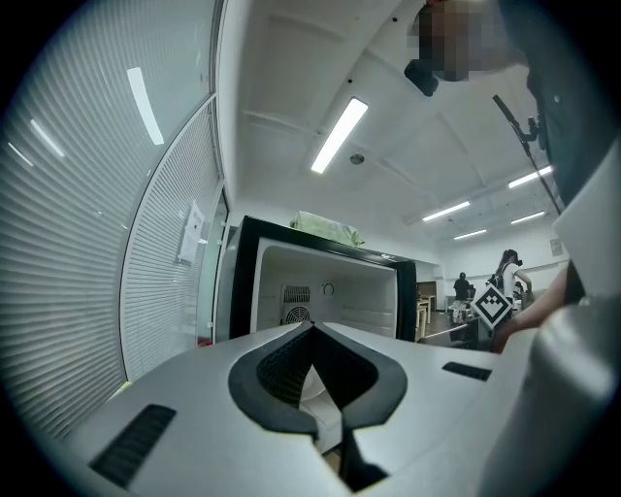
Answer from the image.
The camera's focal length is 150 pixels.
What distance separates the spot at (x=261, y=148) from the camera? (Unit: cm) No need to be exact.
246
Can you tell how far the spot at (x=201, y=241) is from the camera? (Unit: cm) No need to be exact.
134
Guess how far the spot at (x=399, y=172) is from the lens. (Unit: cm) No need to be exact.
288
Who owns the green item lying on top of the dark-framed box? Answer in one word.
Unknown
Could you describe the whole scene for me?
A gripper with dark jaws points toward an open, empty-looking appliance with a white interior and a dark frame, with something green on top. A ribbed, translucent wall runs along the left, and long ceiling lights brighten the room. A person is close by on the right, and other people are farther back near some furniture.
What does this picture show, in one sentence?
It shows a wide-angle view from a gripper facing an open fridge-like appliance in a bright indoor room with people on the right.
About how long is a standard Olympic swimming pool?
50 metres
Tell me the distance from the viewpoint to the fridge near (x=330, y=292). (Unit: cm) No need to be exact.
50
